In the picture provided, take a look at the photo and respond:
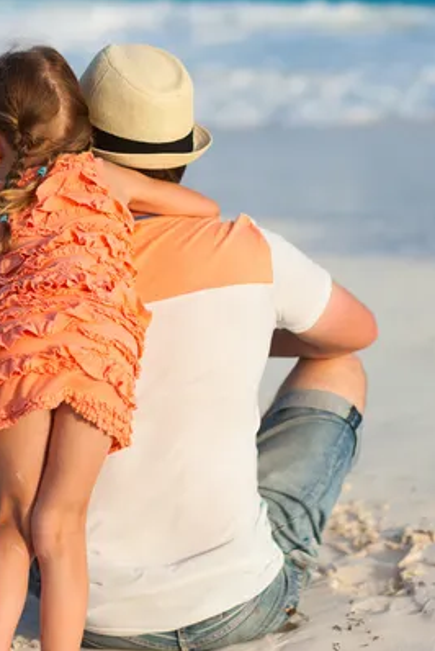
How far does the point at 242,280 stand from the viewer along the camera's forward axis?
5023 mm

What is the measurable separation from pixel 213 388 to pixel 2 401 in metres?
0.59

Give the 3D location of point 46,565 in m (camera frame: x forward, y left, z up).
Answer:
(4.61, 0.29, -0.41)

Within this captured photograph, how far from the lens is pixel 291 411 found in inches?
236

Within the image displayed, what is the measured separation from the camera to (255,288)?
5066mm

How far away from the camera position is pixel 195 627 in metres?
5.31

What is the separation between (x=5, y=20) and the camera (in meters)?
36.5

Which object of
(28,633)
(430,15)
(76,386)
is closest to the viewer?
(76,386)

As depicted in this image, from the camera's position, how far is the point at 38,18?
37064 millimetres

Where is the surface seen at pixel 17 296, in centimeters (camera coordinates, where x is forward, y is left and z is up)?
(460, 34, 5)

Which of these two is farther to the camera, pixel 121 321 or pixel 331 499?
pixel 331 499

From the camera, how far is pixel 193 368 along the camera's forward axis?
499 centimetres

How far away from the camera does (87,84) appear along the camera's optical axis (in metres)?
5.09

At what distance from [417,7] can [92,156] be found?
35.1 meters

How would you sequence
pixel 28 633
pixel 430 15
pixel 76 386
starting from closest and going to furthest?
pixel 76 386 < pixel 28 633 < pixel 430 15

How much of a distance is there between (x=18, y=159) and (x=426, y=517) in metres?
2.45

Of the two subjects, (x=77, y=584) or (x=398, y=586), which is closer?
(x=77, y=584)

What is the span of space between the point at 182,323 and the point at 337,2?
36326mm

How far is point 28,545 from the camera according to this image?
4.67 meters

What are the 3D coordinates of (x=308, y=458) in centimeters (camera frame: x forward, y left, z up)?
(584, -20, -29)

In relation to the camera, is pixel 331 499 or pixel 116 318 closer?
pixel 116 318

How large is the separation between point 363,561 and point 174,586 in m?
1.38

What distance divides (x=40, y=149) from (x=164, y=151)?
1.09 feet
